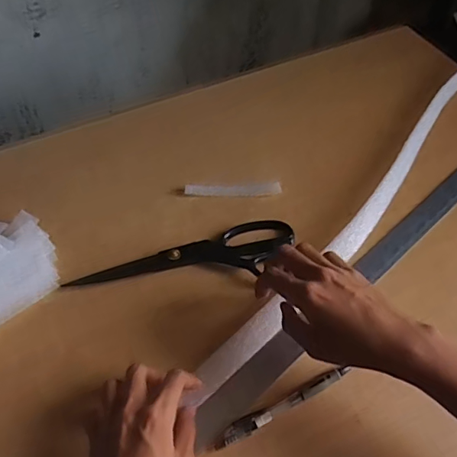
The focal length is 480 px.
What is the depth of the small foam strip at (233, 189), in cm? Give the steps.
Edges: (183, 191), (281, 188)
Actual span ≈ 11.6 cm
Apparent span = √((281 - 183)² + (191 - 188)²) = 98 px
Distance from the camera = focal length · actual span / apparent span = 480 · 11.6 / 98 = 56.8 cm
